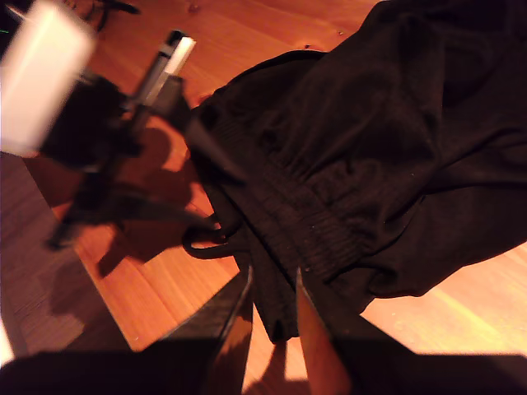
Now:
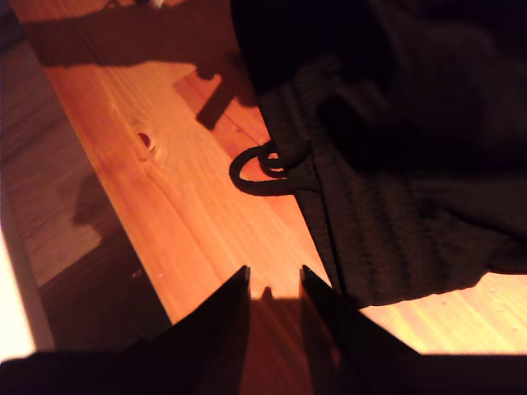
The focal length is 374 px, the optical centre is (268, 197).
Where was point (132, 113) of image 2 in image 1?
hidden
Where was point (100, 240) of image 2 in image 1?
[84, 327]
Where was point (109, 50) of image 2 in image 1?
hidden
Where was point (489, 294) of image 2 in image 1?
[391, 317]
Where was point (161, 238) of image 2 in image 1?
[136, 307]
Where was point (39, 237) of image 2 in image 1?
[22, 330]
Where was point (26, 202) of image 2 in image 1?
[9, 296]
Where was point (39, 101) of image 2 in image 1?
[21, 196]
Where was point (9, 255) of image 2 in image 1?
[7, 337]
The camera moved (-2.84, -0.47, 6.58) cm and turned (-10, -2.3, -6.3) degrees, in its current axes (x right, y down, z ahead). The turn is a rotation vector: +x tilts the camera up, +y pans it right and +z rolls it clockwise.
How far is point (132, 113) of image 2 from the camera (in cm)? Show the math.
In image 1: hidden, so can't triangulate
Estimated depth ≈ 31.9 cm
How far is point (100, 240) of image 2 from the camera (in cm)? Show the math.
In image 1: (84, 327)
Lens distortion: small
With the camera's turn undone = (84, 327) rotated by (10, 2.3, 6.3) degrees = (100, 237)
Disparity in y = 237 - 240 = -3 px, too small to triangulate
Estimated depth ≈ 118.4 cm
